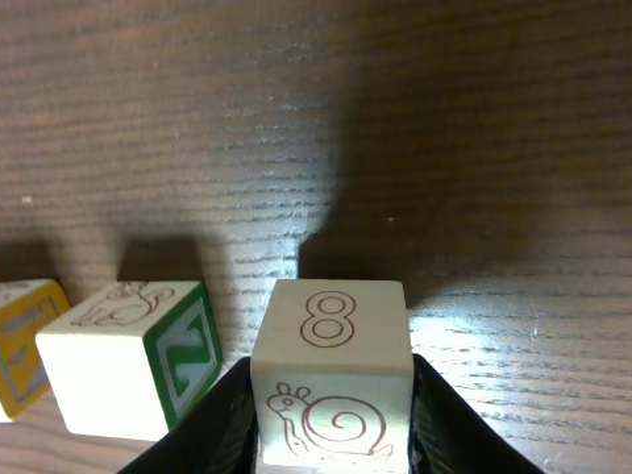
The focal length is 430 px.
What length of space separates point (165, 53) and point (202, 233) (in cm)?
4.6

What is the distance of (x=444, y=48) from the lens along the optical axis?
3.49 inches

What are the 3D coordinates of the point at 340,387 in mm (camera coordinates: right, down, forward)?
(5, 28, 78)

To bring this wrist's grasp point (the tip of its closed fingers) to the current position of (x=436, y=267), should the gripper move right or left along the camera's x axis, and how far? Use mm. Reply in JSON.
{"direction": "right", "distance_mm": 28}

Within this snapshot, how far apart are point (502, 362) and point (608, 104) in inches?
2.55

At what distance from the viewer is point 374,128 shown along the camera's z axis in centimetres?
9.7

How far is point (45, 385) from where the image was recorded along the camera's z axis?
123 millimetres

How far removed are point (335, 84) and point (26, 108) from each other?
8.6 cm

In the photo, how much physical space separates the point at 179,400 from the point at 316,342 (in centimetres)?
4.4

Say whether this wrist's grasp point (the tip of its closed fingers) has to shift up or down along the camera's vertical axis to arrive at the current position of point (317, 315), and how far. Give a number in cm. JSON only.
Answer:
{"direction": "up", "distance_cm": 1.8}

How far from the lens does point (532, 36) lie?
84mm

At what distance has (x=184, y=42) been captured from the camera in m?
0.10

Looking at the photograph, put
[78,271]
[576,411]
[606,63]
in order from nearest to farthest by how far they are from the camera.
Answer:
1. [606,63]
2. [576,411]
3. [78,271]

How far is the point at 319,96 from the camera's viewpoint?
0.10 meters

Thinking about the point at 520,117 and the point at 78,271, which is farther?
the point at 78,271

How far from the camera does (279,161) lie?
10.5 centimetres

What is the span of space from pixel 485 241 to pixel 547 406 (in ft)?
0.16

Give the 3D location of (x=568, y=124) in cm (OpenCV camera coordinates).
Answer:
(5.3, -2.4, 8.8)

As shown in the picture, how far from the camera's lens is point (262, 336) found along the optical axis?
0.279ft

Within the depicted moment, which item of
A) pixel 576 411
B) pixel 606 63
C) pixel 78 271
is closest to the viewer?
pixel 606 63

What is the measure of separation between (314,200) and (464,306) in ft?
0.15

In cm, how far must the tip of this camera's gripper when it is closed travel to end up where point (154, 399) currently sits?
3.9

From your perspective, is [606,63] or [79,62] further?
[79,62]

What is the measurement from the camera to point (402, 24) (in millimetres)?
89

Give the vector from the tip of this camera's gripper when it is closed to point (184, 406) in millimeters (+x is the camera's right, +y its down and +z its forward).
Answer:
(-34, 8, 12)

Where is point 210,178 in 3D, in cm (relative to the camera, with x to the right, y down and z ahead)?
(-2.7, -1.5, 11.1)
